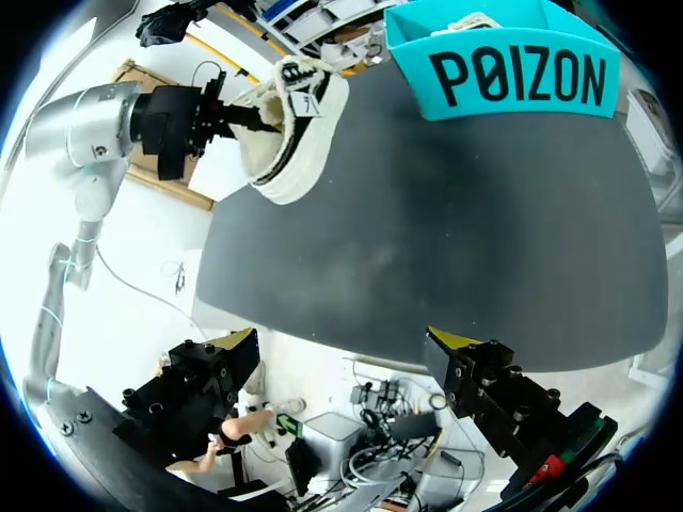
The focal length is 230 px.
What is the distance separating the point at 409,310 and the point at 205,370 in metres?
0.25

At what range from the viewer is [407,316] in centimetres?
26.9

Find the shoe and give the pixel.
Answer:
[288,128]

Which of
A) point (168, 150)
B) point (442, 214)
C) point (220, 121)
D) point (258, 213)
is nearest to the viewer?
point (168, 150)

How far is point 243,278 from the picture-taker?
50.0cm

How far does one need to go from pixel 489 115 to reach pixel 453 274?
269 millimetres

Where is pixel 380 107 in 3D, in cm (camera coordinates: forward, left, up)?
(39.7, -7.7, 30.6)

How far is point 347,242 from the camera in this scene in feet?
1.16

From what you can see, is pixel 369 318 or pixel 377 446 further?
pixel 377 446

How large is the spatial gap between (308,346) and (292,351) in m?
0.15

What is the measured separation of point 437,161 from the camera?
29.7 cm

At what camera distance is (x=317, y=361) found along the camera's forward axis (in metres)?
1.18

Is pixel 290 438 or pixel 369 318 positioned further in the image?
pixel 290 438

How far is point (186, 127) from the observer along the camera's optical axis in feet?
0.49

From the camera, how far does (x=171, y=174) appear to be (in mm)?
167

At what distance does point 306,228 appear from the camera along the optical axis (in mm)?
414

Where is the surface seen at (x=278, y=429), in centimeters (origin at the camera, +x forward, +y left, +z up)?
(123.9, 48.4, -129.7)

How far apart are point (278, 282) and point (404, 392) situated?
0.75 metres
